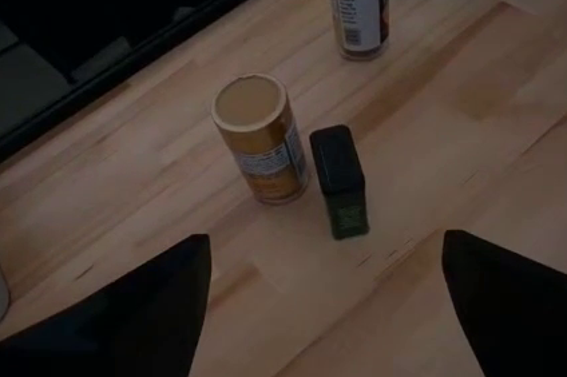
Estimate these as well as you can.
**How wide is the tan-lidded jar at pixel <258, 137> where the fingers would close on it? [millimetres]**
55 mm

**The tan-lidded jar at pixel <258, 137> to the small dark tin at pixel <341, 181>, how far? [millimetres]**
67 mm

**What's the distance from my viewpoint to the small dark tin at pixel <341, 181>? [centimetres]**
30.4 cm

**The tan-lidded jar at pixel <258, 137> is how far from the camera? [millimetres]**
314 mm

